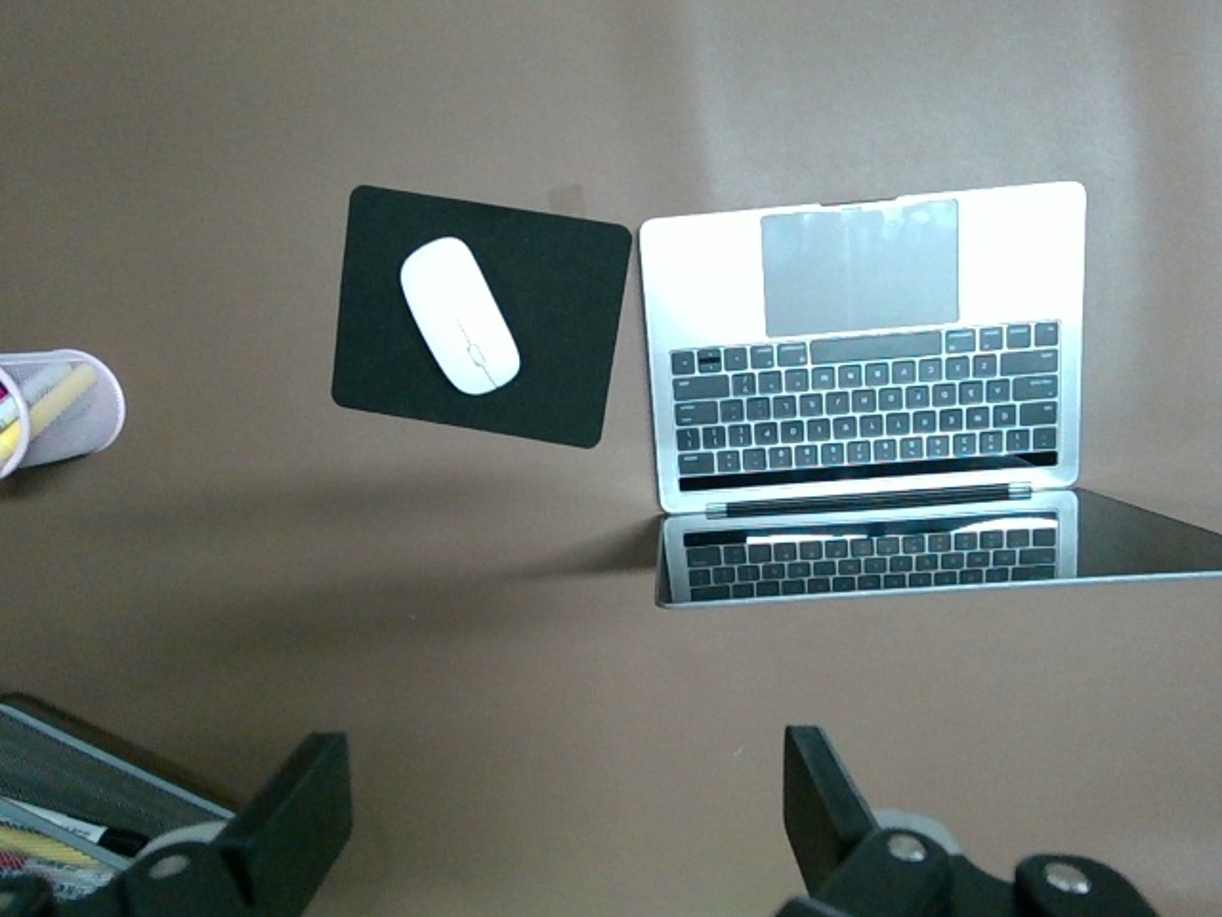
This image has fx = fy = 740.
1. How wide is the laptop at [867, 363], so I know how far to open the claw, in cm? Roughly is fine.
30 cm
